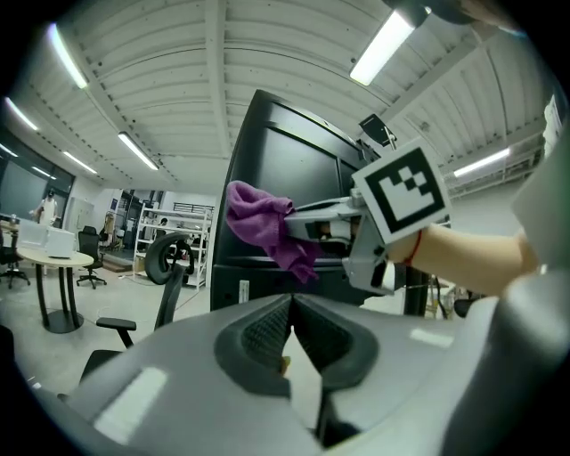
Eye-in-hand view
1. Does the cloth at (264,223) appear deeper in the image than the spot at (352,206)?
Yes
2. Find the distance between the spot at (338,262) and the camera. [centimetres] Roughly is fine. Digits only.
30
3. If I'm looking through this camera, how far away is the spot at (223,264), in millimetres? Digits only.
212
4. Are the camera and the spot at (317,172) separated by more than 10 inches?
Yes
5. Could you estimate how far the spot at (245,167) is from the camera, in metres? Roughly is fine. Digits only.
0.26
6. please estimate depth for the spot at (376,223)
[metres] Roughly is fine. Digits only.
0.10
